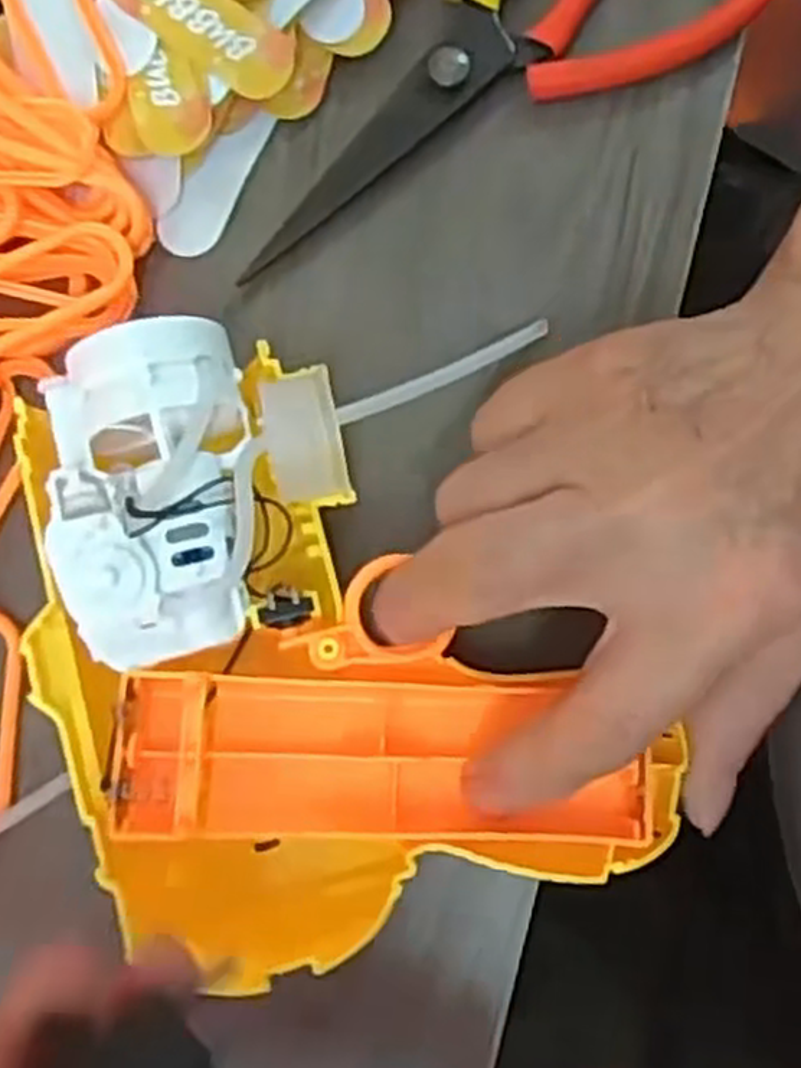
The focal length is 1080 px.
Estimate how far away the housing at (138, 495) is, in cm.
23.2
